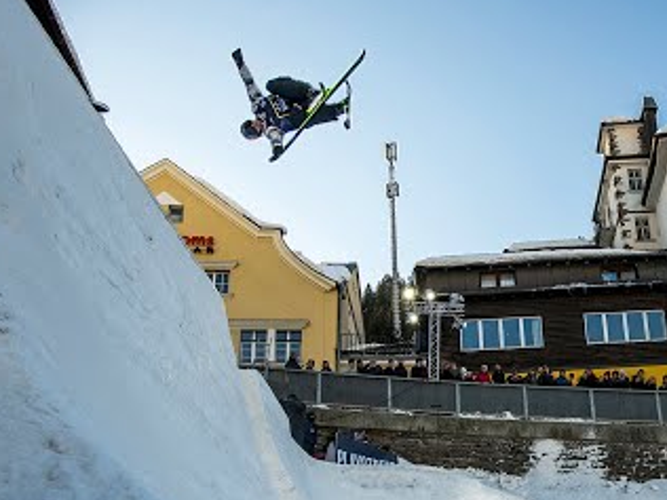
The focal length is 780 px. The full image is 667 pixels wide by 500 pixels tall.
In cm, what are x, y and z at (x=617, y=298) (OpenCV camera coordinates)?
(1274, 217, 3365)

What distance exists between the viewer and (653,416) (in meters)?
21.0

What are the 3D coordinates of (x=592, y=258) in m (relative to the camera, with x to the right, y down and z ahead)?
(11.85, 0.37, 34.59)

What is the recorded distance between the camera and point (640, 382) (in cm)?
2348

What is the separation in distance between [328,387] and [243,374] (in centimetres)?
603

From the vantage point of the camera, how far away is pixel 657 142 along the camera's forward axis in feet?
124

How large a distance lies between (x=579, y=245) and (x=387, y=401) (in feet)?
91.6

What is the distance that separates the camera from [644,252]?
34667mm

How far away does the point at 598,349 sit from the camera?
108ft

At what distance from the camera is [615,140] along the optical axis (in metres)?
49.6

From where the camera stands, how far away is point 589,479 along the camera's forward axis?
19.8m

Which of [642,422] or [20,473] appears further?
[642,422]

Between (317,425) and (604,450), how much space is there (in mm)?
7949

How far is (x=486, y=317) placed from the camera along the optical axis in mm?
34235

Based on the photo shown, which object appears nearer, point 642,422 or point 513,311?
point 642,422

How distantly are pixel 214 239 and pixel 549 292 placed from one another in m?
14.8

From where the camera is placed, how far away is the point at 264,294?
33.1 m

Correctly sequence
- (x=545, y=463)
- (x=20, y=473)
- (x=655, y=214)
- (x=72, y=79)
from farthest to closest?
(x=655, y=214) > (x=545, y=463) > (x=72, y=79) > (x=20, y=473)

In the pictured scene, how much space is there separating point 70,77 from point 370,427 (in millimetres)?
12209

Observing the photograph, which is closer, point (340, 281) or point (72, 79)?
point (72, 79)

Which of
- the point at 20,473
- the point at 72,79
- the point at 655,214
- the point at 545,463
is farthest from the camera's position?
the point at 655,214

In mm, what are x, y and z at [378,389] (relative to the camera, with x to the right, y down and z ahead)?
(1288, 3904, 21721)

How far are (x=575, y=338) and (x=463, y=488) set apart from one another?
17998mm
